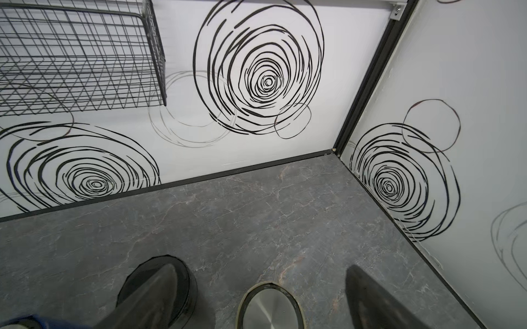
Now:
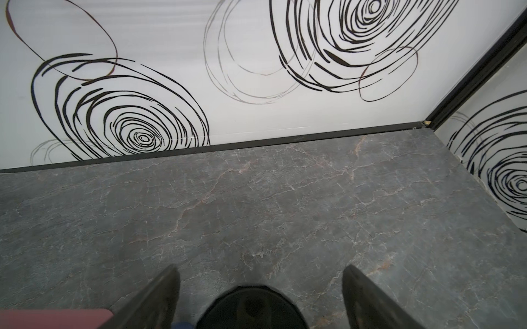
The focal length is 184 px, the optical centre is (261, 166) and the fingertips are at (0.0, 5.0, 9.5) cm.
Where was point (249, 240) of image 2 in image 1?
[193, 258]
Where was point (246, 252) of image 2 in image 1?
[190, 269]
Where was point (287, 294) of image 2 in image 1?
[224, 295]
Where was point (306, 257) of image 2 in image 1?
[240, 263]
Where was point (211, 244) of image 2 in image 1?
[159, 267]
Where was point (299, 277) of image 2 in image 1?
[234, 279]
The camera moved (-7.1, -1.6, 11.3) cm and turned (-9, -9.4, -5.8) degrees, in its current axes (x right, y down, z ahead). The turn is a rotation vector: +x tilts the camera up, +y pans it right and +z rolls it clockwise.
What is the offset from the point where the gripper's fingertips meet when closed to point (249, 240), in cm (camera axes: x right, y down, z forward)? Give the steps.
Match in image 1: (193, 258)
Lens distortion: small
With the camera's turn undone = (193, 258) rotated by (9, 9.4, 5.8) degrees = (222, 216)
Disparity in x = 222 - 249 = -27 px
Pixels from centre = 222 - 261 = -39 px
Depth = (focal length * move right - pixels from centre * move ahead) / disparity = (184 * (-7.1) - (-39) * 11.3) / (-27) = (-1306.4 - (-440.7)) / (-27) = -865.7 / (-27) = 32.1 cm
Right of the camera ~ -2.1 cm
Down from the camera ~ 12.1 cm
From the fingertips = (right, down, depth) - fingertips = (-2.1, 12.1, 32.1) - (0.0, 5.0, 9.5) = (-2.1, 7.1, 22.6) cm
Between the fingers? no
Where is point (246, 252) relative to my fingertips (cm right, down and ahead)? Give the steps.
Match in image 1: (190, 269)
Lens distortion: small
With the camera's turn undone = (190, 269) rotated by (9, 9.4, 5.8) degrees = (219, 225)
Disparity in x = 219 - 246 = -27 px
Pixels from centre = 219 - 261 = -42 px
Depth = (focal length * move right - pixels from centre * move ahead) / disparity = (184 * (-7.1) - (-42) * 11.3) / (-27) = (-1306.4 - (-474.6)) / (-27) = -831.8 / (-27) = 30.8 cm
Right of the camera ~ -2.5 cm
Down from the camera ~ 13.6 cm
From the fingertips = (right, down, depth) - fingertips = (-2.5, 13.6, 30.8) - (0.0, 5.0, 9.5) = (-2.5, 8.6, 21.3) cm
Between the fingers? no
